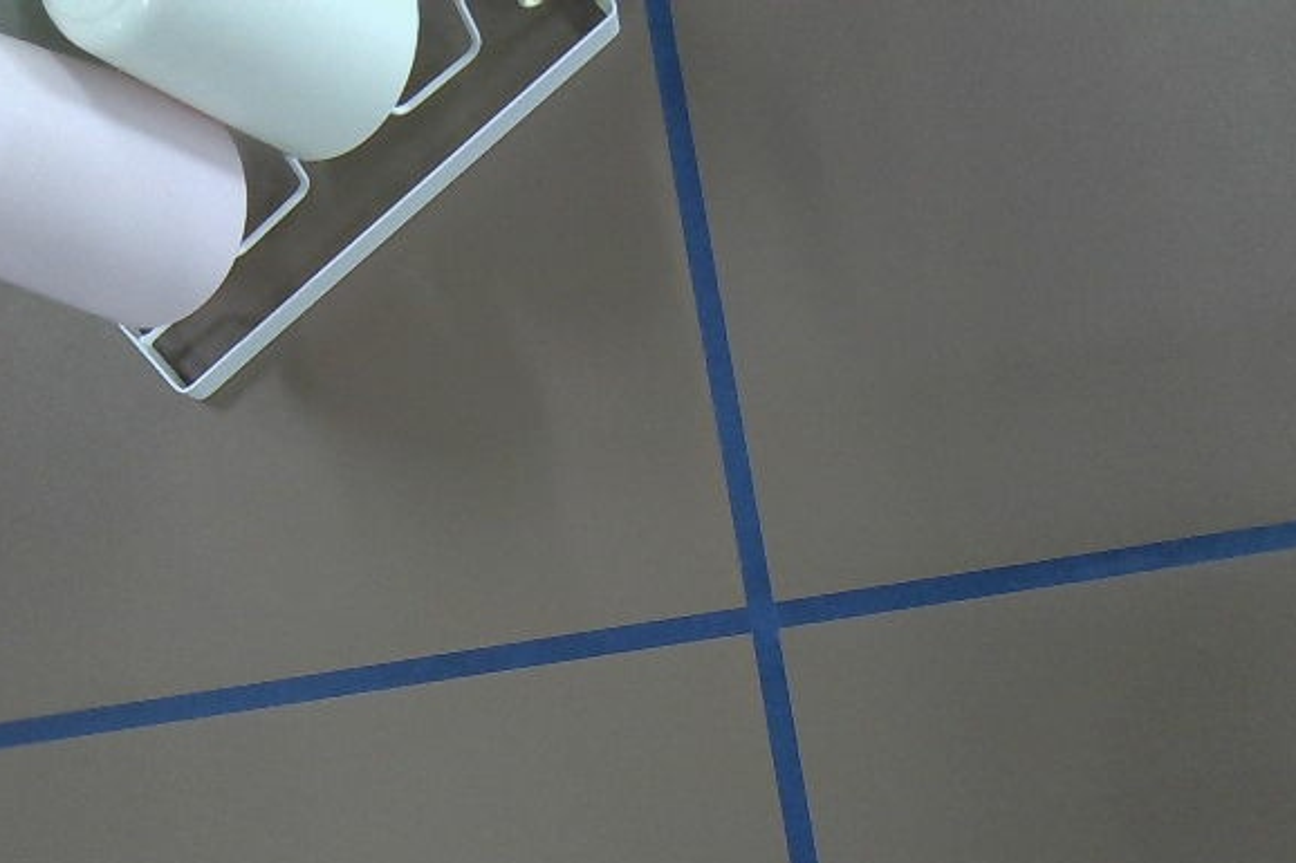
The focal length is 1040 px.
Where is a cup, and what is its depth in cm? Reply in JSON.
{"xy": [63, 178], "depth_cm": 28.6}
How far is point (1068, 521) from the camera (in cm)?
38.5
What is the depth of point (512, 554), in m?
0.40
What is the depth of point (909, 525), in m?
0.39
